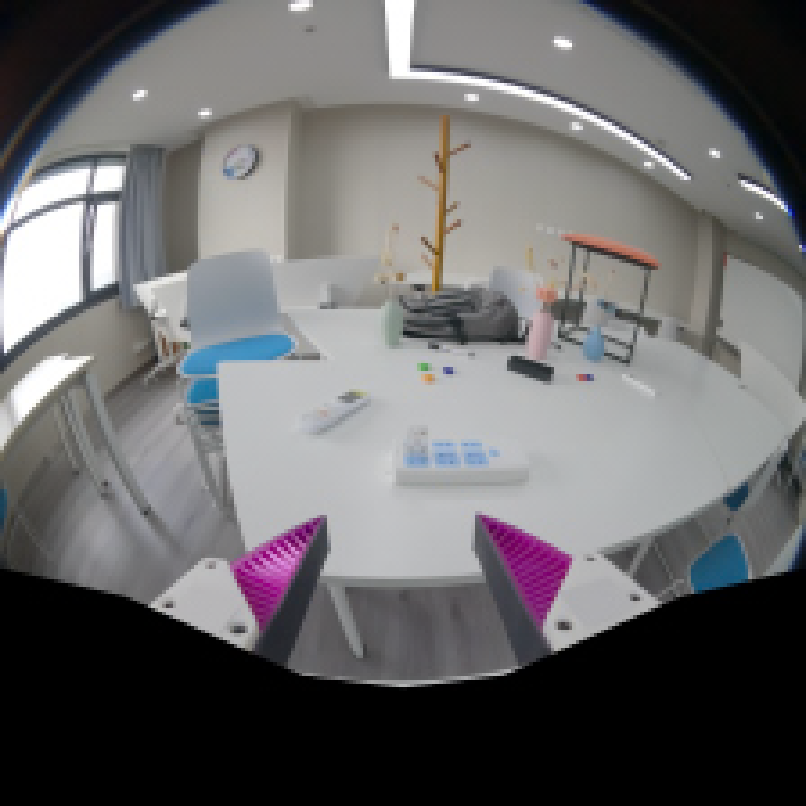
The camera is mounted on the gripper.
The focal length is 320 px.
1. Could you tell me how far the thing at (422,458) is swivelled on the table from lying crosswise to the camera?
0 deg.
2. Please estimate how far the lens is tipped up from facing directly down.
60 deg.
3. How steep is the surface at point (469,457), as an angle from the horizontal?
1 deg.
